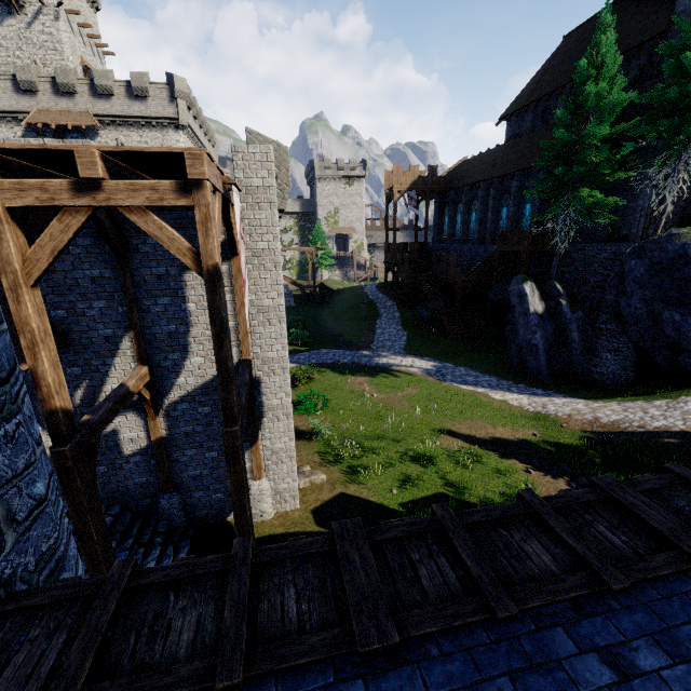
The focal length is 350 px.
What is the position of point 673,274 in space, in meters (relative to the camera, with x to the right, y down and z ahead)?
(15.29, -3.30, 16.12)

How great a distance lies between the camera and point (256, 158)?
27.6ft

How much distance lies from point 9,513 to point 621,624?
16.1ft

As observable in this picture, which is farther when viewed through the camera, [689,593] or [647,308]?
[647,308]

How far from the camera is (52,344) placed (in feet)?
17.8

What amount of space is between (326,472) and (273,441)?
11.9ft

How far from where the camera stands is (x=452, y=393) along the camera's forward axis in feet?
66.6

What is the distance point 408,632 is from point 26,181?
6694mm

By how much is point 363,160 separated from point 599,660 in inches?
2966

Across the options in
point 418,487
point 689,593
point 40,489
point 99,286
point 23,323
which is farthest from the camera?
point 418,487

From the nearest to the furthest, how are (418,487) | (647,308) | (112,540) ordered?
(112,540)
(418,487)
(647,308)

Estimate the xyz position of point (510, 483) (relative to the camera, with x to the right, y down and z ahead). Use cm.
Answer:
(597, 499, 1252)

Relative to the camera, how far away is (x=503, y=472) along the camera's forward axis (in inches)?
516

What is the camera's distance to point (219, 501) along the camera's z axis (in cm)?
1089

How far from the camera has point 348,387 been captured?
21531mm

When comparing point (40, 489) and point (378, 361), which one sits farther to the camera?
point (378, 361)

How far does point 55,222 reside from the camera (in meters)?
4.85

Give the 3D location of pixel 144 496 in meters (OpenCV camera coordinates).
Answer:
(-6.02, 4.50, 10.33)

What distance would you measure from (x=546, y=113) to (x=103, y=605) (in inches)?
1548

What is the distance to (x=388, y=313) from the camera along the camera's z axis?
35.4m

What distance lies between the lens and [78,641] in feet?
8.00

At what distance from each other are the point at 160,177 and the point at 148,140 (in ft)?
116

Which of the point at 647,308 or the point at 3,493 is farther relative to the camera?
the point at 647,308
